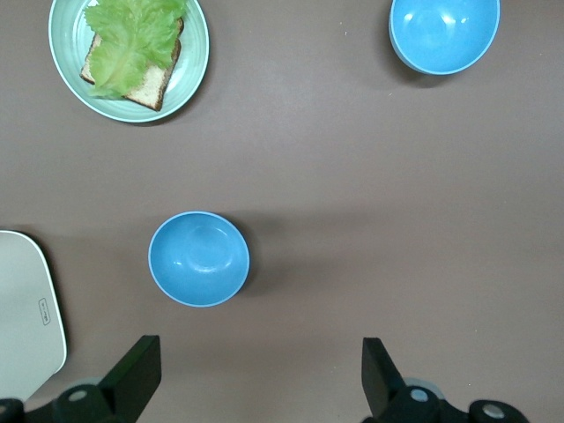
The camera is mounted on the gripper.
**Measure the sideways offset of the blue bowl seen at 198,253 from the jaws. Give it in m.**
Left 0.116 metres.

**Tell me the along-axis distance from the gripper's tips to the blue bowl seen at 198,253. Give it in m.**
0.332 metres.

